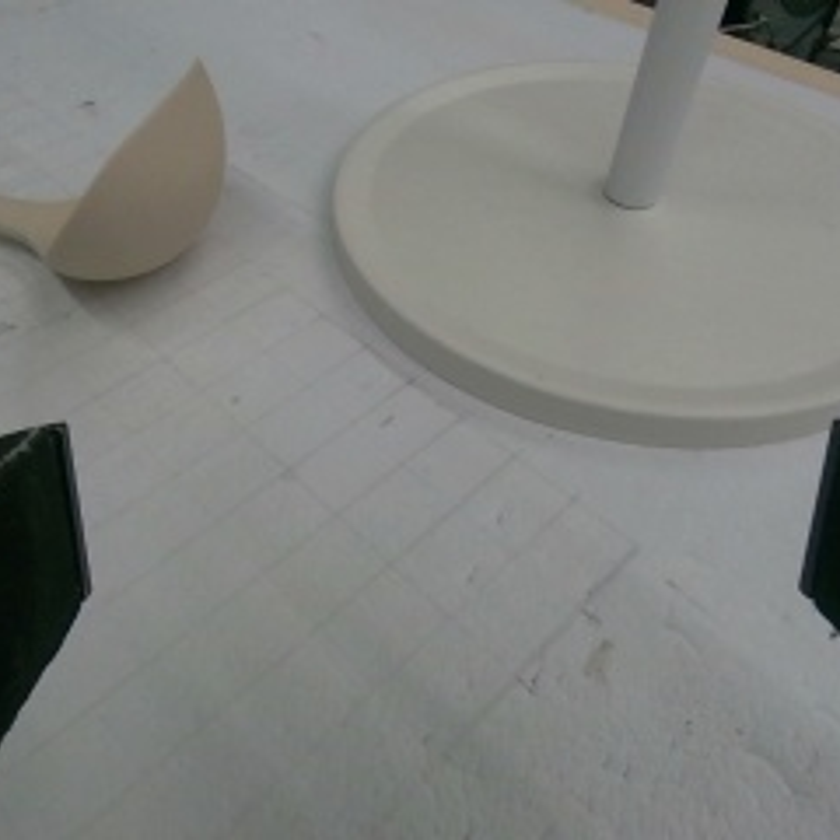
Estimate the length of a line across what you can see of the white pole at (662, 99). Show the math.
Real span ~ 1.8 cm
Endpoints: (636, 91), (689, 108)
Apparent span = sqrt((689 - 636)**2 + (108 - 91)**2) = 56 px
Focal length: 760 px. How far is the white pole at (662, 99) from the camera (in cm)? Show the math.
Depth = focal length * real span / apparent span = 760 * 1.8 / 56 = 24.4 cm
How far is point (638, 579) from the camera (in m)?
0.183
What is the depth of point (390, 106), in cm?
31.0
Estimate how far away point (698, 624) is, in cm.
17.5
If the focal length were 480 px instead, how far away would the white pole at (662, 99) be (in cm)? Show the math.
Depth = focal length * real span / apparent span = 480 * 1.8 / 56 = 15.4 cm
